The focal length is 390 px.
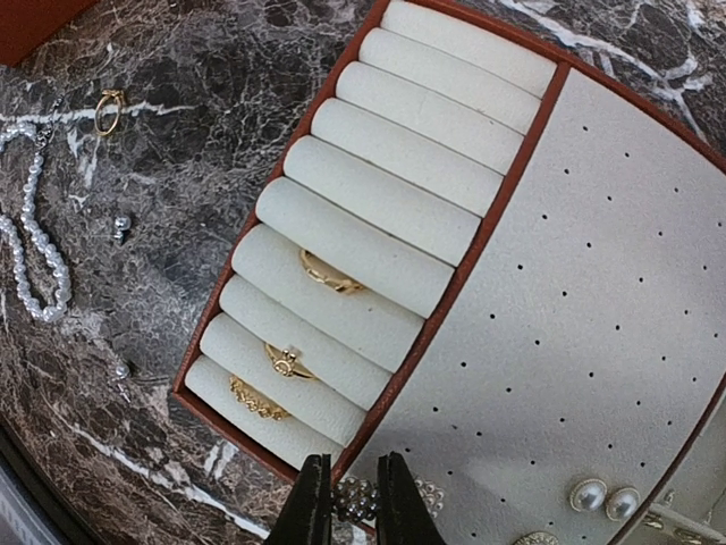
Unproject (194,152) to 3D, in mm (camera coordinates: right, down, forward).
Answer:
(-64, -49, 143)

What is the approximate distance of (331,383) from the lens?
0.105 meters

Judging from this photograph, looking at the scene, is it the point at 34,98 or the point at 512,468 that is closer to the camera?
the point at 512,468

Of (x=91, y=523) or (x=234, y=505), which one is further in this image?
(x=91, y=523)

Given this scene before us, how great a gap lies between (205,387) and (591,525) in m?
0.128

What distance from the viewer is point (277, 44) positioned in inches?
5.33

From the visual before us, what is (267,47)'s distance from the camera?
136 mm

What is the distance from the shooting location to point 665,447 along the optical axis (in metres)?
0.080

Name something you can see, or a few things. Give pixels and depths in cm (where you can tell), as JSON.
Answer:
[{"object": "ring", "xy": [108, 110]}, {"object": "pearl strand", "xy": [53, 262]}, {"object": "tray", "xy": [590, 285], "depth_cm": 8.7}, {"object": "table", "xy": [205, 68], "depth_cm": 14.3}, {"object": "pearl studs", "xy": [588, 495], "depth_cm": 8.4}]

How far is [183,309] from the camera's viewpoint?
0.144 meters

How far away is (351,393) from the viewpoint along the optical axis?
0.104m

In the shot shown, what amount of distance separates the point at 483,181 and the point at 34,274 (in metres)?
0.231

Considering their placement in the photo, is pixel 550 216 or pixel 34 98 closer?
pixel 550 216

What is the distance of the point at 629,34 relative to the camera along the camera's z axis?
10.2 cm

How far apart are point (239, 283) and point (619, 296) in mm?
106

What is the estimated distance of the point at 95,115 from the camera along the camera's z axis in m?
0.156

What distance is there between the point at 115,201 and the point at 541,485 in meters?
0.198

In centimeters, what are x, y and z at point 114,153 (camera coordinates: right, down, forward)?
(-11.4, -5.7, 15.6)
